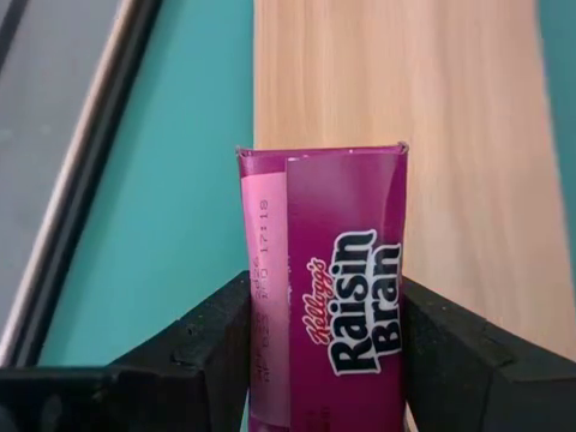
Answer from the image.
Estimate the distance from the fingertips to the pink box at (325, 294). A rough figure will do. 3 cm.
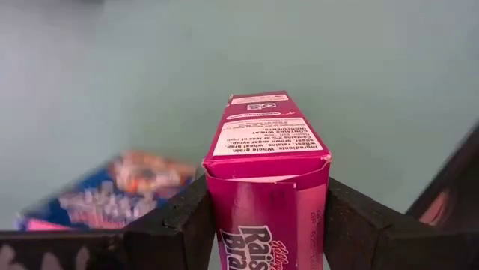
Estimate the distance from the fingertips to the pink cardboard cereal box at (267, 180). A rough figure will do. 3 cm.
